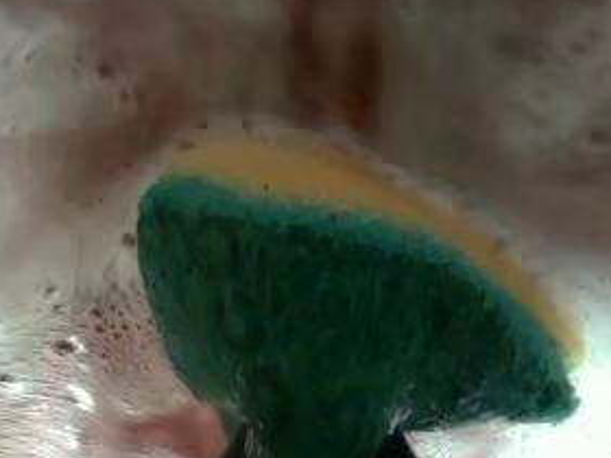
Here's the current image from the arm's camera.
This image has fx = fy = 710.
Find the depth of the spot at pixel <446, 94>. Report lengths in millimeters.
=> It's roughly 86 mm from the lens.
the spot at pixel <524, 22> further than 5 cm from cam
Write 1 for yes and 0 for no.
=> 1
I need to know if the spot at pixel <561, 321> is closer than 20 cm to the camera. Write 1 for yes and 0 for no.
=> 1
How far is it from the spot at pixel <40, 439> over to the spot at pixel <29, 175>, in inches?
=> roughly 1.5 in
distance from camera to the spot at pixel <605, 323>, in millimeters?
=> Estimated at 96 mm.
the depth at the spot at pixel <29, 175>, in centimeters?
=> Somewhere near 9.3 cm.
